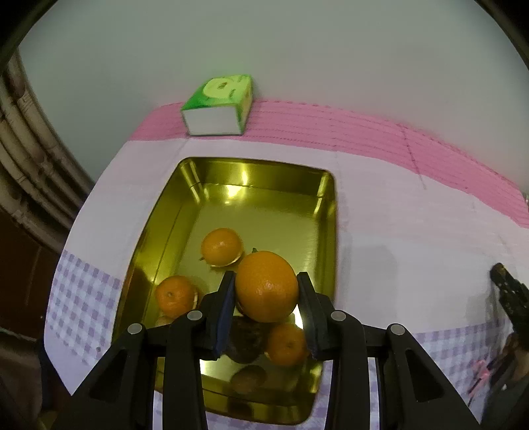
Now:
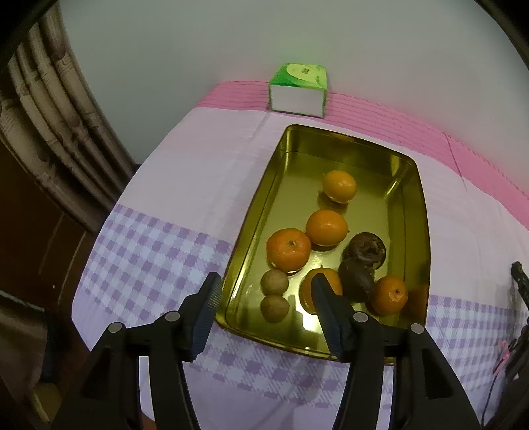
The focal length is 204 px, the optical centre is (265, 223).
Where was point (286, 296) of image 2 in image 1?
hidden
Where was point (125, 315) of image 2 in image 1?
[76, 347]
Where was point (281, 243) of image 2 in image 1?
[162, 294]
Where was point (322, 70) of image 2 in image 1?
[244, 80]
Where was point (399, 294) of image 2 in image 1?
[294, 349]
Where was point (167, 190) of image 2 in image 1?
[96, 236]
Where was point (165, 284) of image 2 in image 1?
[97, 323]
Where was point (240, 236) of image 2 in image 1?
[123, 291]
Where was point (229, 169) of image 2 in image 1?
[141, 211]
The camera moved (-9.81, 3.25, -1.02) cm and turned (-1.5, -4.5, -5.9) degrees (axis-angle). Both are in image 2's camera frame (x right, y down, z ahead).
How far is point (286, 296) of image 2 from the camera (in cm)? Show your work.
Match in image 1: hidden, so can't triangulate
Estimated depth ≈ 18.2 cm
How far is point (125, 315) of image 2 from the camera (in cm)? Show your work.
Match in image 1: (76, 347)
Lens distortion: too large to triangulate
Estimated depth ≈ 17.4 cm
